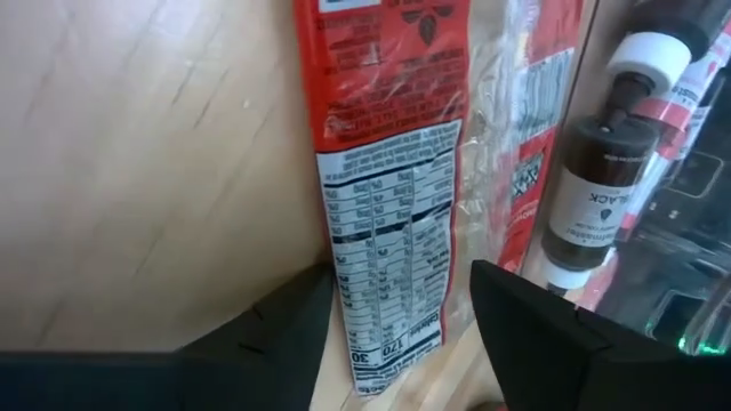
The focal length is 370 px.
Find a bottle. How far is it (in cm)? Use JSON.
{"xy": [608, 153], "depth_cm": 16.2}
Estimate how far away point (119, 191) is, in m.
0.059
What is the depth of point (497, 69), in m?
0.110
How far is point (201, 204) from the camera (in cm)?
6.9
